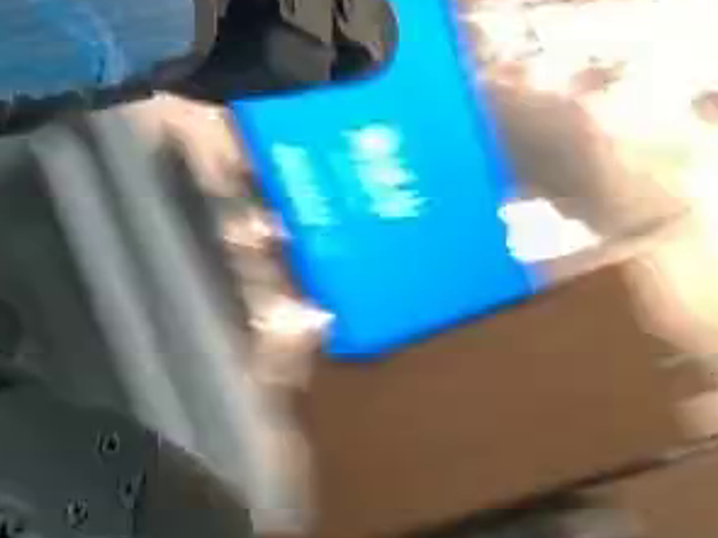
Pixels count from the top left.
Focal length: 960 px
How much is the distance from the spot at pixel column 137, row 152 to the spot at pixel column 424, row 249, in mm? ~520 mm
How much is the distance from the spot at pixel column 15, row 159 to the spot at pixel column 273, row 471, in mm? ~644 mm
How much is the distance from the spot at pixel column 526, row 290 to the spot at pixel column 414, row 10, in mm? ~503 mm
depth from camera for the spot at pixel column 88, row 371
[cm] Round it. ~167 cm
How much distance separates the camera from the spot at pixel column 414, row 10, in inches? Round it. ~56 in
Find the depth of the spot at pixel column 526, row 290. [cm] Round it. ~164 cm
